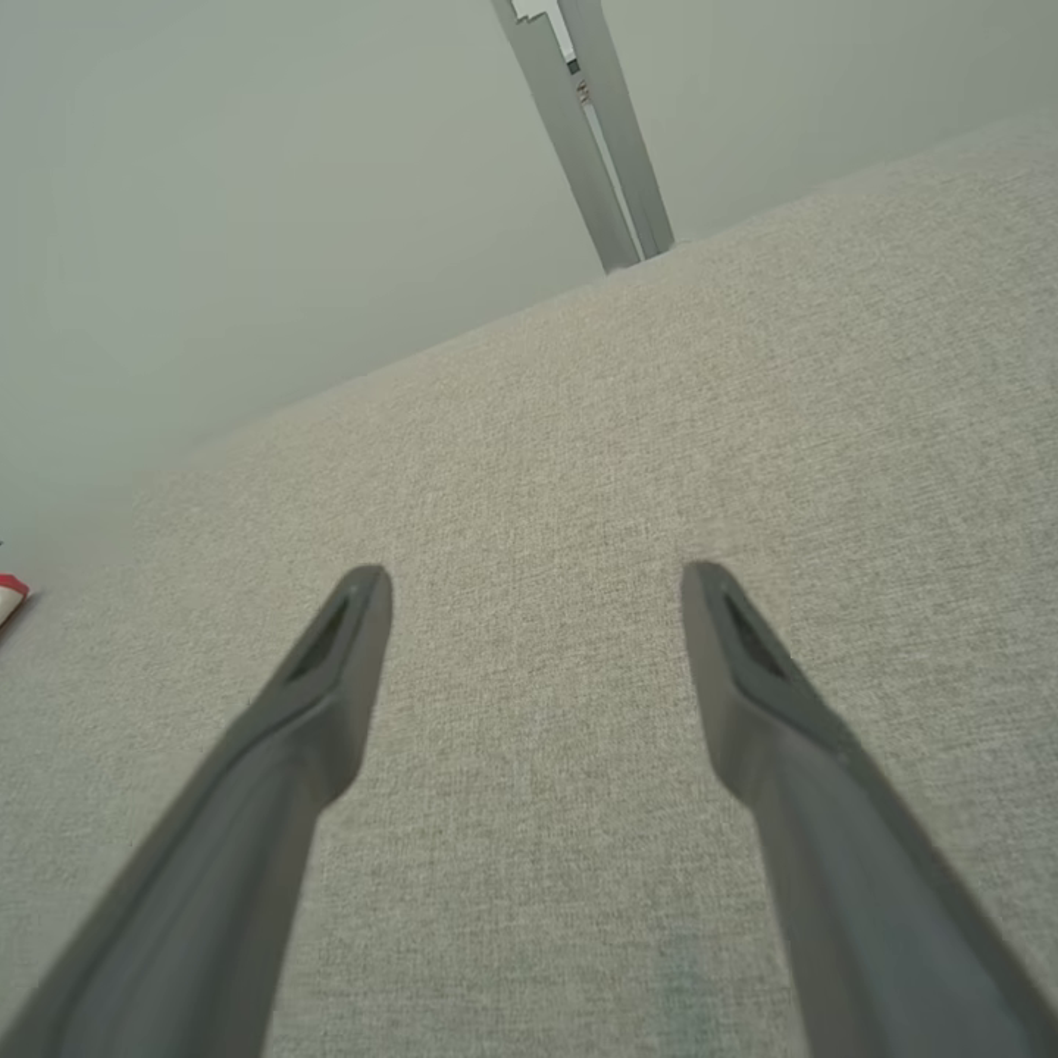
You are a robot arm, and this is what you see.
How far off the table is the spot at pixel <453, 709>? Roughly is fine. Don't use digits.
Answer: Zero millimetres
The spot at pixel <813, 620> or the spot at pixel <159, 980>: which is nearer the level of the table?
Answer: The spot at pixel <813, 620>
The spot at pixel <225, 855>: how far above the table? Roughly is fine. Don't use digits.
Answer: One hundred thirty-seven millimetres
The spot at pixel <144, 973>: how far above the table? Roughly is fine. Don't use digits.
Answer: One hundred forty-one millimetres
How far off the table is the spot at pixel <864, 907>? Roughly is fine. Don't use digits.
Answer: One hundred eleven millimetres
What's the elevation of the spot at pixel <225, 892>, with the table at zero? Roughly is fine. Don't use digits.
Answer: One hundred thirty-seven millimetres
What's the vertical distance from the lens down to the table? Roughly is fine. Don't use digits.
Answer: One hundred eighty-six millimetres
